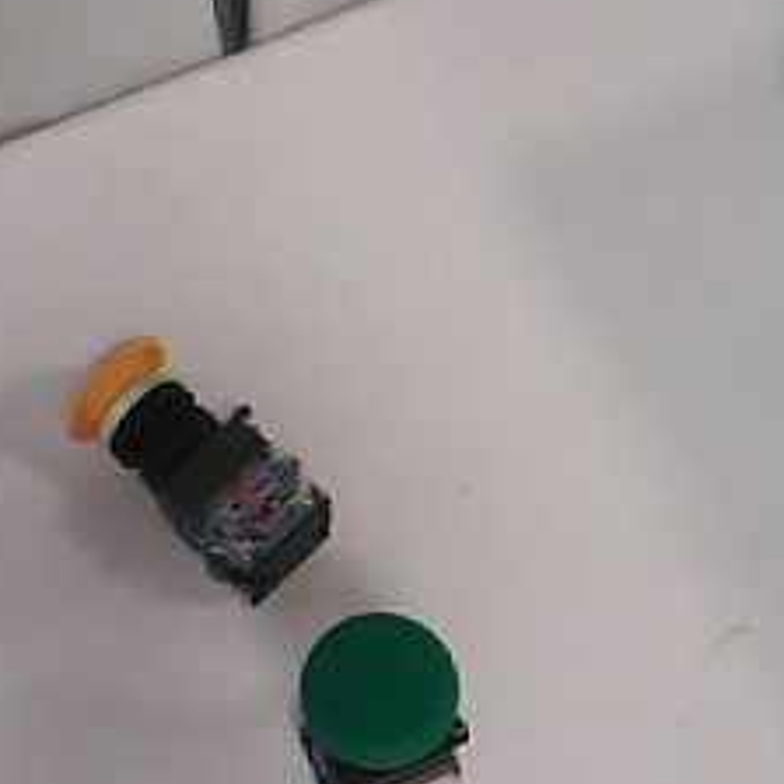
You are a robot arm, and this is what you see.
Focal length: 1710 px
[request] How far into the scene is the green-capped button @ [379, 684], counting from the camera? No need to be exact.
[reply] 0.41 m
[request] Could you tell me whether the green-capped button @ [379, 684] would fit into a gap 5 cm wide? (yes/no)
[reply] yes
